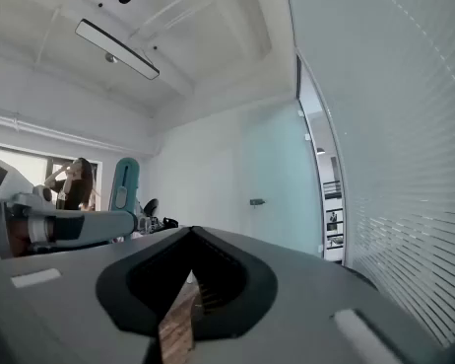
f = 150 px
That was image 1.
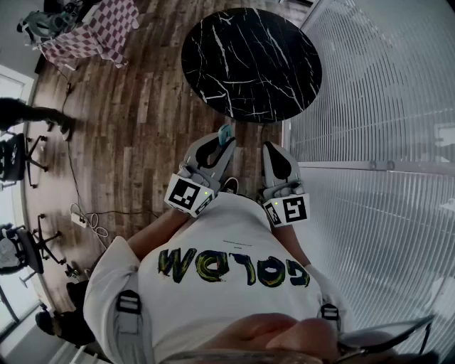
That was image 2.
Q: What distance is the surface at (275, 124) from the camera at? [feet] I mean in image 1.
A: 6.6
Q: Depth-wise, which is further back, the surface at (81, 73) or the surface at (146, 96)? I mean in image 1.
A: surface at (146, 96)
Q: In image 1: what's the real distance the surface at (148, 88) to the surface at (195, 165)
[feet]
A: 6.3
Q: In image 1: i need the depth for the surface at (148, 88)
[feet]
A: 7.6
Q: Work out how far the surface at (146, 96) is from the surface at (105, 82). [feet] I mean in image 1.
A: 3.0
